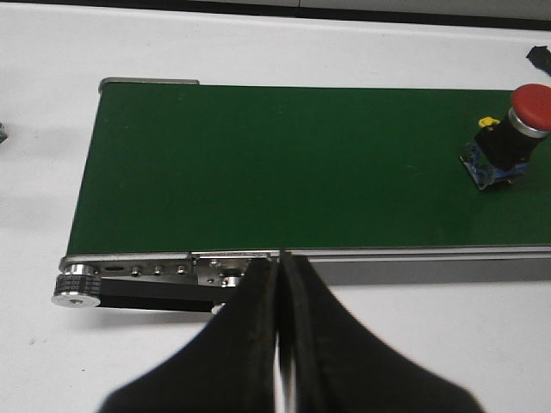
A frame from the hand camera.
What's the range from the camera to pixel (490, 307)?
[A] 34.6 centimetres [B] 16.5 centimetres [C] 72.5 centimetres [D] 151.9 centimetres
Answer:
A
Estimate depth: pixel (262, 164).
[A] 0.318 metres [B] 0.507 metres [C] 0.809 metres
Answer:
A
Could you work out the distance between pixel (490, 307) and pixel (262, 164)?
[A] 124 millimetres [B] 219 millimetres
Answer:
B
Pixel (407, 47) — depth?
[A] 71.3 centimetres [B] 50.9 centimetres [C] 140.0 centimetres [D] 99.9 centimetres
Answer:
B
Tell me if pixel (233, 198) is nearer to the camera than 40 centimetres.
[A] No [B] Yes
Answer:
B
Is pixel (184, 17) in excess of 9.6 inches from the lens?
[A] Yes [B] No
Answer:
A
